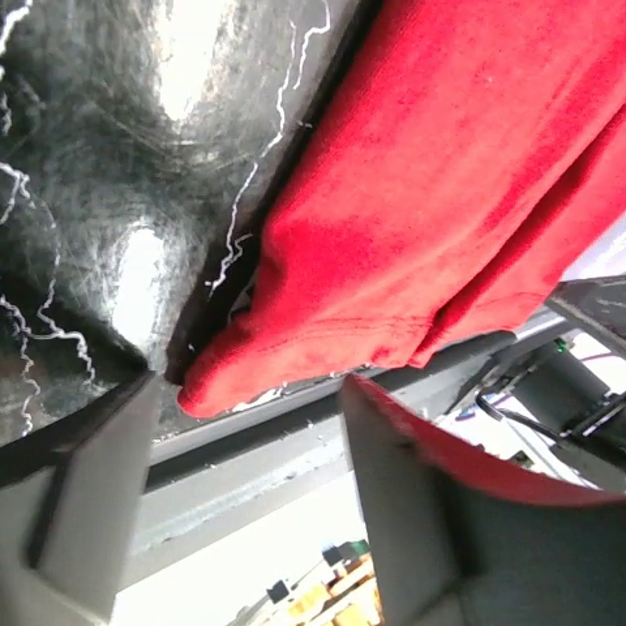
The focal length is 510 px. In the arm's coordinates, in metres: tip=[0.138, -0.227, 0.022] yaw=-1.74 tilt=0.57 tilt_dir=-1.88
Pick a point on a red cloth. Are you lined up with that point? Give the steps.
Red cloth: pixel (488, 136)
Going straight down, the gripper lands at: (232, 366)
Gap right in the picture ≈ 0.084 m
Gap up in the picture ≈ 0.049 m
Picture right, in the arm's axes = (cos(yaw), sin(yaw)) = (cos(-1.74), sin(-1.74)) = (-0.168, -0.986)
Picture up, in the arm's axes = (-sin(yaw), cos(yaw)) = (0.986, -0.168)
Move = gap right × picture right + gap up × picture up = 0.084 × (-0.168, -0.986) + 0.049 × (0.986, -0.168) = (0.034, -0.091) m
Goal = tip + move = (0.138, -0.227) + (0.034, -0.091) = (0.172, -0.318) m
Length of the move = √(0.034² + (-0.091)²) = 0.097 m
Lined up (within 0.02 m)? 0.097 ≥ 0.02, so no
